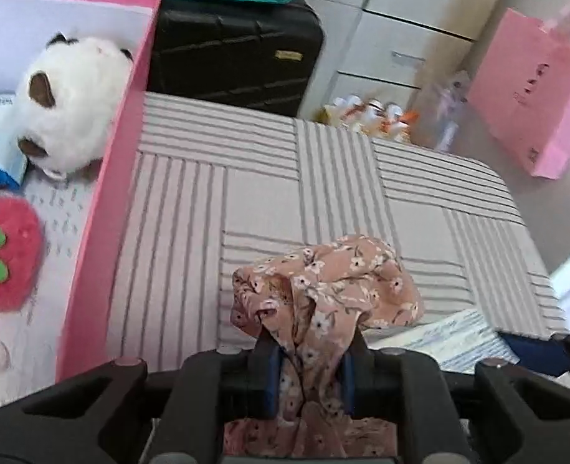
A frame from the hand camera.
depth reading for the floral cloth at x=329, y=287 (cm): 14.2
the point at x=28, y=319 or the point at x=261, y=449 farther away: point at x=28, y=319
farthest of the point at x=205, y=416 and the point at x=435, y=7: point at x=435, y=7
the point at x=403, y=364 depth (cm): 10.1
